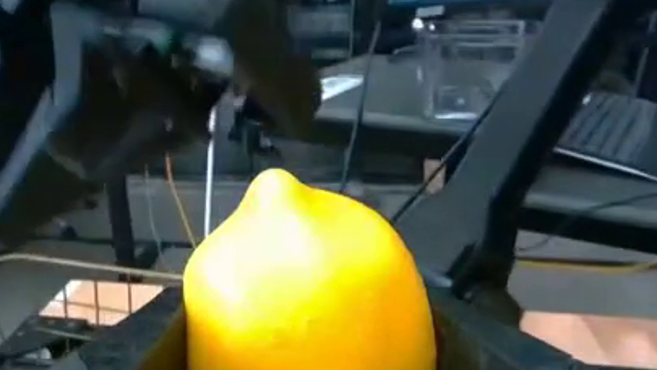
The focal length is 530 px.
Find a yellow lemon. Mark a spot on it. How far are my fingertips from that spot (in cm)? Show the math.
Where the fingertips would meet: at (312, 313), depth ~ 11.0 cm
Yellow lemon: at (312, 344), depth ~ 8.3 cm
Ahead = object depth - fingertip depth = 8.3 - 11.0 = -2.7 cm
Right of the fingertips ~ -0.2 cm
Down from the fingertips ~ 0.1 cm
Straight-line distance = sqrt(ahead**2 + right**2 + down**2) = sqrt((-2.7)**2 + (-0.2)**2 + 0.1**2) = 2.7 cm
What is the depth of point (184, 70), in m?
0.168
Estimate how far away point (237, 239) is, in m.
0.092
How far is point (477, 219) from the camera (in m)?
0.341
